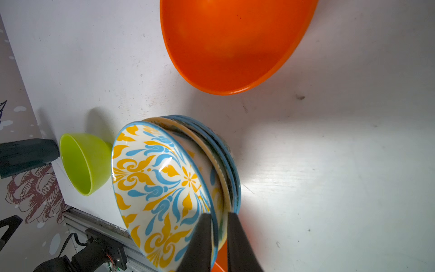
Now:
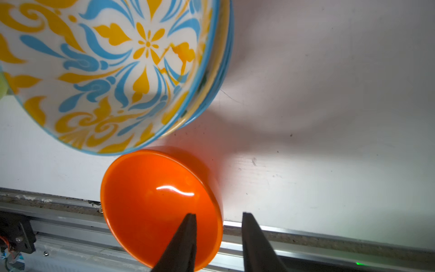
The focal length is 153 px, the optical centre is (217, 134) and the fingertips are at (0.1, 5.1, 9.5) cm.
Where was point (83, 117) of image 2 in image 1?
[157, 238]
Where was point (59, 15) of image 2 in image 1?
[143, 172]
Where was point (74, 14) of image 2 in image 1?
[149, 167]
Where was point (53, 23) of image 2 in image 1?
[140, 177]
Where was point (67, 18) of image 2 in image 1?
[146, 171]
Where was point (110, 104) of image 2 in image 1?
[170, 220]
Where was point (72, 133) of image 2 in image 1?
[152, 253]
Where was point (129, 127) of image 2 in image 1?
[182, 251]
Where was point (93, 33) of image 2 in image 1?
[159, 172]
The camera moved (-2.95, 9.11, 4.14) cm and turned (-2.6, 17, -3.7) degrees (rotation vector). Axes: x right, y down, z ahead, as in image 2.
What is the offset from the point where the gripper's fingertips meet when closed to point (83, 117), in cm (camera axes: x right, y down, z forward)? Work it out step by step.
Same point in image 1: (157, 238)
Lens distortion: small, but non-square pixels can throw off triangulation
Depth ≈ 8.6 cm
Right of the camera = (x − centre x) × depth ÷ focal length = (83 − 217) × 8.6 ÷ 153 = -7.5 cm
Down from the camera = (y − centre y) × depth ÷ focal length = (117 − 134) × 8.6 ÷ 153 = -1.0 cm
From the fingertips = (right, down, depth) − fingertips = (-7.5, -1.0, 8.6) − (0.1, 5.1, 9.5) = (-7.6, -6.1, -0.9) cm
Is that point where the fingertips would close? no
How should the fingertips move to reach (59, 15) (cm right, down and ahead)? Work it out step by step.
Same point in image 1: (143, 172)
Lens distortion: small, but non-square pixels can throw off triangulation
Depth ≈ 9.2 cm
Right of the camera ≈ -9.6 cm
Down from the camera ≈ -6.7 cm
From the fingertips = (right, down, depth) − fingertips = (-9.6, -6.7, 9.2) − (0.1, 5.1, 9.5) = (-9.7, -11.8, -0.3) cm
Is that point where the fingertips would close? no
